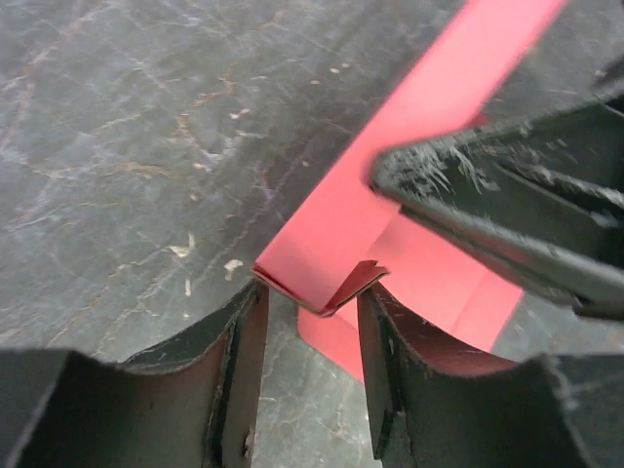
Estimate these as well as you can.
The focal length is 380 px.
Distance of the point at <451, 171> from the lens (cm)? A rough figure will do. 11 cm
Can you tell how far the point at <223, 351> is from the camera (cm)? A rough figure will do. 8 cm
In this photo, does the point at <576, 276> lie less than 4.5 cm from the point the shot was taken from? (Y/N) N
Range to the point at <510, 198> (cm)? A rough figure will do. 11 cm
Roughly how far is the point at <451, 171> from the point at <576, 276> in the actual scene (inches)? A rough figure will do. 2 in
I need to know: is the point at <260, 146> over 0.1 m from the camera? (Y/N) Y
